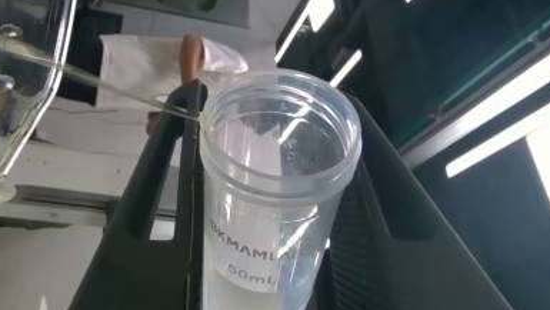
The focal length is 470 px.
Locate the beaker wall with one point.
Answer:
(0,30)

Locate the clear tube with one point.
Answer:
[272, 202]

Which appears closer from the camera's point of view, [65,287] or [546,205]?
[65,287]

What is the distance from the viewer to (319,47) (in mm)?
5972

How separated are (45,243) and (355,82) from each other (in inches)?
147.04

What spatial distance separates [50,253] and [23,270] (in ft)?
0.613

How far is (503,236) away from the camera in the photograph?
3.847 metres

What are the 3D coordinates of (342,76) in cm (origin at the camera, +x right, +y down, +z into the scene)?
(78.8, -94.5, 561.7)

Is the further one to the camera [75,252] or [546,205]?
[546,205]

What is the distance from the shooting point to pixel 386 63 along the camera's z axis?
4.889m

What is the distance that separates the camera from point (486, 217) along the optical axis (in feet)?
13.116

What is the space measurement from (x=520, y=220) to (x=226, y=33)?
261.9cm

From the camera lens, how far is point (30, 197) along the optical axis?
5.724ft

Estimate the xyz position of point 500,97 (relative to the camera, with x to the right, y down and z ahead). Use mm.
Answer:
(1577, -409, 3420)

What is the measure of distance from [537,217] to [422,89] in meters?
1.461

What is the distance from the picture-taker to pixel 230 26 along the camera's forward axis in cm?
336.6

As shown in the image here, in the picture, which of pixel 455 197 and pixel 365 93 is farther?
pixel 365 93

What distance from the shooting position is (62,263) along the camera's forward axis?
293.9 centimetres

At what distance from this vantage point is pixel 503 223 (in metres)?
3.849
